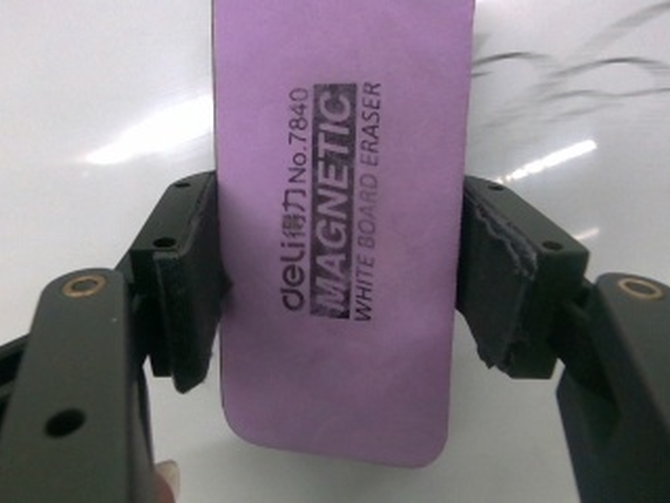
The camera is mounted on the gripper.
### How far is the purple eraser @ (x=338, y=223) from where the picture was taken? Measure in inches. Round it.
4

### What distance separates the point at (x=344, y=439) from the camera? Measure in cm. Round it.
11

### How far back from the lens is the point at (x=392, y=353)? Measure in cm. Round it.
11

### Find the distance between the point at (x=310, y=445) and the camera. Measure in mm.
110

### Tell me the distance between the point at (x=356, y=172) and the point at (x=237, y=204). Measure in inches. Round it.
1

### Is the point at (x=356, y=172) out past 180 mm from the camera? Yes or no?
no

